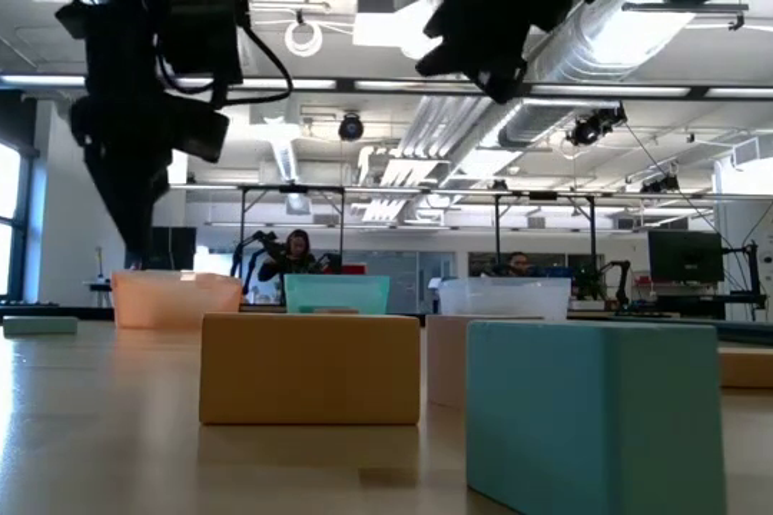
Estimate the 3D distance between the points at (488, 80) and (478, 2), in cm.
12.1
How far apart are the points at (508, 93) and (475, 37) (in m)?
0.07
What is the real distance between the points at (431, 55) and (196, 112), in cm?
20.0
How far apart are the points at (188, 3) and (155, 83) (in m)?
0.08
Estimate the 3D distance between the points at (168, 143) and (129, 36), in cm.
11.4
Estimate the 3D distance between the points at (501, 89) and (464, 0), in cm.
12.6
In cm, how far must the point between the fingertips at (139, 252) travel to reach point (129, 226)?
3.6
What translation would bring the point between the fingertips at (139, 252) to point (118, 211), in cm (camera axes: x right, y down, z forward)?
-0.3, -3.2, -3.4
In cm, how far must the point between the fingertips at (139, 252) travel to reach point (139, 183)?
6.2
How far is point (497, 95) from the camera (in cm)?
39.1
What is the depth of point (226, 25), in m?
0.39
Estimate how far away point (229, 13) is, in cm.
39.2
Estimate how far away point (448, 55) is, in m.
0.32
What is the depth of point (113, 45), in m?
0.38
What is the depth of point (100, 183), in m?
0.35
